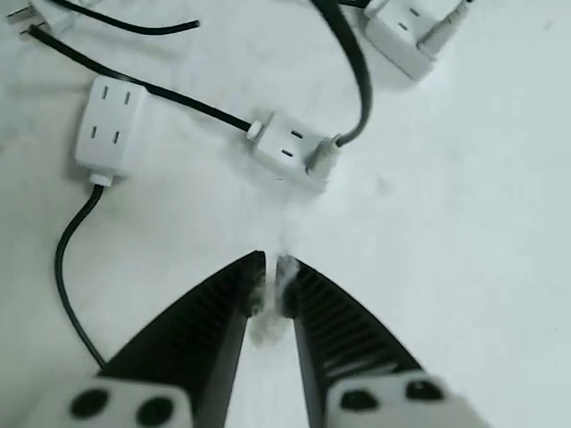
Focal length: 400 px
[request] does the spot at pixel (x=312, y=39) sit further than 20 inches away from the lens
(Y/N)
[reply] N
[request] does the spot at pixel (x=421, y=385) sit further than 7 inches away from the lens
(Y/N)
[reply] N
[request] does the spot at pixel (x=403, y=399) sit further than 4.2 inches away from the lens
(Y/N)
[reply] N
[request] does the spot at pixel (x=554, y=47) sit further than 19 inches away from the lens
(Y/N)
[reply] N
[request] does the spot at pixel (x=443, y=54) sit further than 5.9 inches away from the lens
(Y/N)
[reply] Y
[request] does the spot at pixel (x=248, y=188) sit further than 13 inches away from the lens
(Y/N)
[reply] N
